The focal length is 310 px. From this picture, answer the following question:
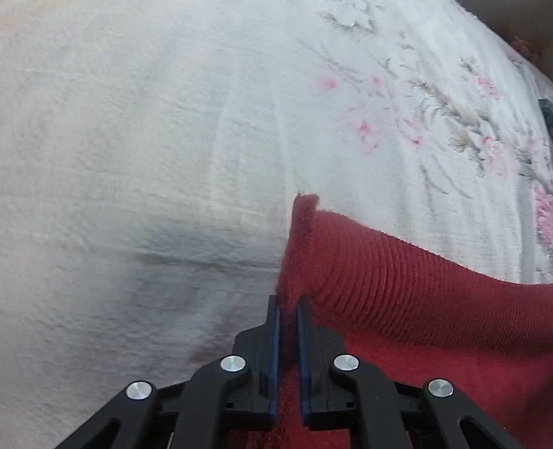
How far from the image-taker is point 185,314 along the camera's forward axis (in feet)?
0.534

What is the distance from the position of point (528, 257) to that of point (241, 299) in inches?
17.07

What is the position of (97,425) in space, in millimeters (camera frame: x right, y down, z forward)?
(-41, 45, 48)

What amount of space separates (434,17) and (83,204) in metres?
0.793

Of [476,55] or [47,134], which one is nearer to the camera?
[47,134]

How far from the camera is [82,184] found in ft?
0.530

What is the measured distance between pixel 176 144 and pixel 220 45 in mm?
132

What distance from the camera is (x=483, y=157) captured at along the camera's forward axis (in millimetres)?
387

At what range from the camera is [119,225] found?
6.47 inches

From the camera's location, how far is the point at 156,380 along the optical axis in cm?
14.0

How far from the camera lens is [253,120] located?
0.790ft

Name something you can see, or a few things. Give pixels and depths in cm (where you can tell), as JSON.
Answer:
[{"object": "flowered bedspread", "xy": [138, 96], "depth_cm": 20.1}, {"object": "red knitted garment", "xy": [427, 315]}]

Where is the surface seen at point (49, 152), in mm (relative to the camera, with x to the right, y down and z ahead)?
(-150, -47, 156)

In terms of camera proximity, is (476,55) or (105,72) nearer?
(105,72)

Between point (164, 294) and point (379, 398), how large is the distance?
13.5 centimetres

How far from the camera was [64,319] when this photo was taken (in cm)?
13.0

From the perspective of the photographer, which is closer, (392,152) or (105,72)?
(105,72)

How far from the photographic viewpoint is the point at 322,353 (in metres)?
0.081
